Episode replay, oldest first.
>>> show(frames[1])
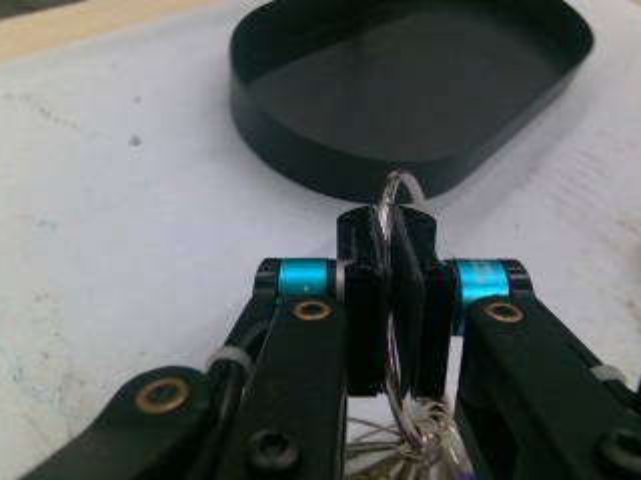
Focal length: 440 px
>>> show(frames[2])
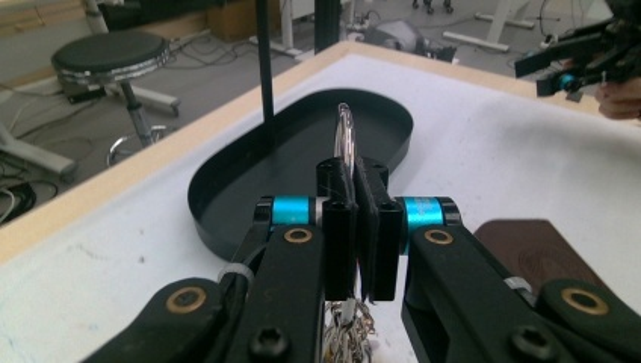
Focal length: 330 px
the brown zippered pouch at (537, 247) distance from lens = 259 mm
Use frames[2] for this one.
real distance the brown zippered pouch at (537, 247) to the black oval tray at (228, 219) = 266 mm
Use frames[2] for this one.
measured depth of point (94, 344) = 228 mm
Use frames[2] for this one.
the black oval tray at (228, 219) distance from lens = 312 mm
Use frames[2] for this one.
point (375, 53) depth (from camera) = 681 mm
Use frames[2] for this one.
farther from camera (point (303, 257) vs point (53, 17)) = point (53, 17)
